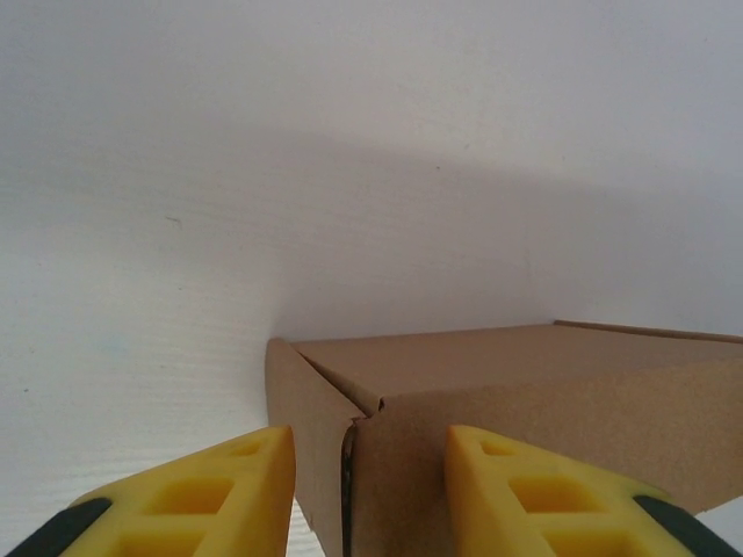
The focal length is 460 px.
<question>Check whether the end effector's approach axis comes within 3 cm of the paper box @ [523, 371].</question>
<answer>No.</answer>
